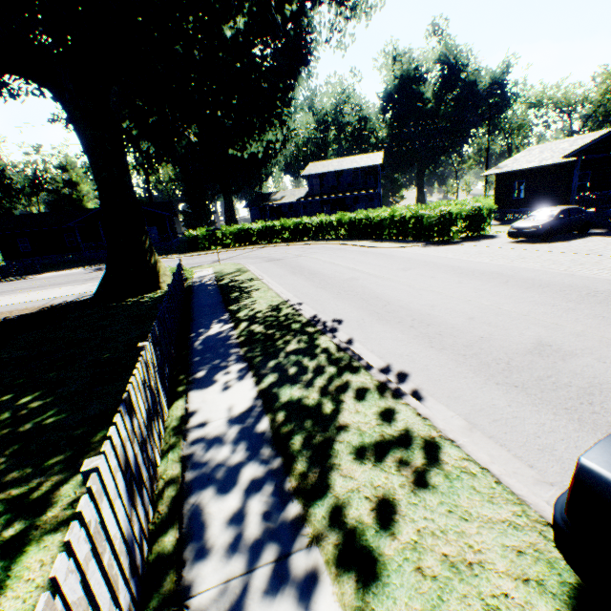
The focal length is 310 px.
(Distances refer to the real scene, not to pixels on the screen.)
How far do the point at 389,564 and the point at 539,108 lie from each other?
9986cm

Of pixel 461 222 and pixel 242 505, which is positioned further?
pixel 461 222

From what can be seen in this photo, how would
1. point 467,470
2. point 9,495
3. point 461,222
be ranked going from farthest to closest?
1. point 461,222
2. point 9,495
3. point 467,470

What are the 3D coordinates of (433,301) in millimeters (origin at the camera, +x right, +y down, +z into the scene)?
(3780, -126, 8992)

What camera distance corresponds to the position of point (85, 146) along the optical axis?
1322cm

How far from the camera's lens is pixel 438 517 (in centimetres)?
281

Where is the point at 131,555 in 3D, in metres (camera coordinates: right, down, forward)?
(-1.43, 2.06, 2.52)

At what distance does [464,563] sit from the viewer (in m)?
2.44

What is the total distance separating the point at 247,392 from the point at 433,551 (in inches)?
134

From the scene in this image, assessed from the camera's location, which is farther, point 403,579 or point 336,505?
point 336,505

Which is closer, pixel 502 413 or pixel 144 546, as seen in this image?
pixel 144 546

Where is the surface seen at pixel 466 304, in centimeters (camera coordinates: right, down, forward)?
(445, -4, 845)

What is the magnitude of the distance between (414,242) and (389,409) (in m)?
18.5

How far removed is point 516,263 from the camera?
1234 cm

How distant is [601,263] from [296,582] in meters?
13.9

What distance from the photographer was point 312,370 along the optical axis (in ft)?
18.5

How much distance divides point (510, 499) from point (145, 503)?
3.56 metres

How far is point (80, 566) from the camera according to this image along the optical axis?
5.87 feet

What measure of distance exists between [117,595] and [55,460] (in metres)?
3.02

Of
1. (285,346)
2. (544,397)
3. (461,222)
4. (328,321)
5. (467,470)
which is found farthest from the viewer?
(461,222)

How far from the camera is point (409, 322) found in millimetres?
7684

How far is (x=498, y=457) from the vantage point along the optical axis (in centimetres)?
352

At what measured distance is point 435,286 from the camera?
10391 millimetres
